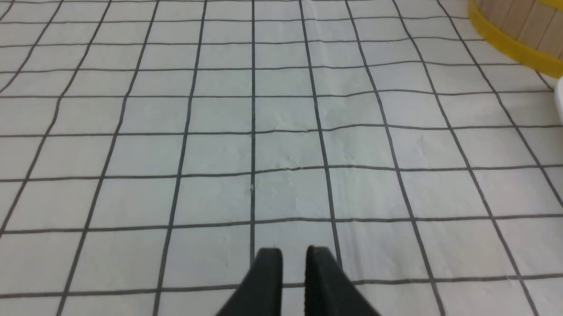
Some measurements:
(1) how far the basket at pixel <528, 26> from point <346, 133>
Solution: about 19.2 centimeters
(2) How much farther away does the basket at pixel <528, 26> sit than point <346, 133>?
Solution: about 5.4 centimeters
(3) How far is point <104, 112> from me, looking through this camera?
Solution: about 32.1 centimeters
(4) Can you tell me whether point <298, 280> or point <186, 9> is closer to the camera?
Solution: point <298, 280>
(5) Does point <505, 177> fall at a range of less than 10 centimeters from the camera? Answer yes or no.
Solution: no
